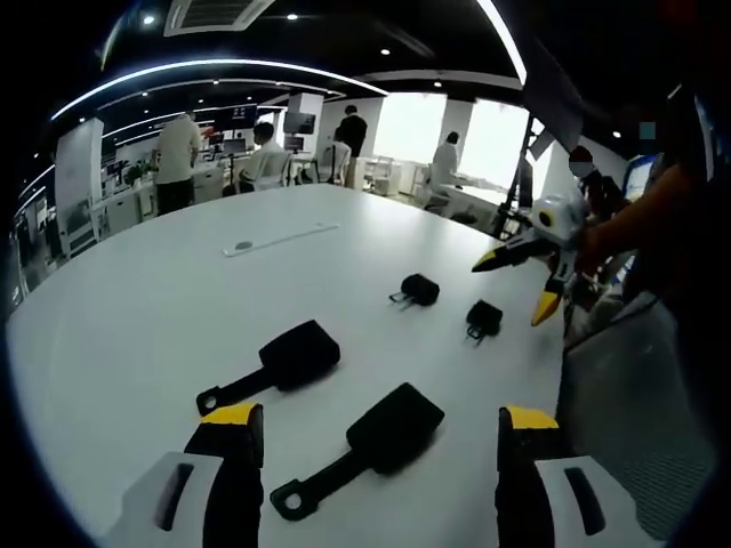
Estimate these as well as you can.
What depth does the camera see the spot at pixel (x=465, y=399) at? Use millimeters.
Around 233 mm.
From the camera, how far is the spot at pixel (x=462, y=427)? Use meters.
Around 0.203 m.
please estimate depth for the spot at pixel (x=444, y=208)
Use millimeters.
Around 2291 mm.
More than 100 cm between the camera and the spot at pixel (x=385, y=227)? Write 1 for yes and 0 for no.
0
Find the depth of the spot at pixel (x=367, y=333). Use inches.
Around 11.8 in.
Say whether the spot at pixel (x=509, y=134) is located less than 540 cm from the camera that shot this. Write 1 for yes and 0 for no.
1
